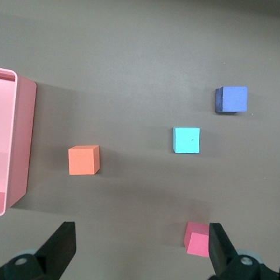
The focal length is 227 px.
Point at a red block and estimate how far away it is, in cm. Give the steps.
Position in the image: (200, 240)
Opposite edges: (196, 254), (196, 222)
Size in the image = 254 - 222 = 32 px
Actual size: about 8.0 cm
Distance = focal length * actual size / size in the image = 227 * 8.0 / 32 = 56.8 cm
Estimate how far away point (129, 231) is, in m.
0.626
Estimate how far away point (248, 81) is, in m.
0.583
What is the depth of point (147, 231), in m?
0.627
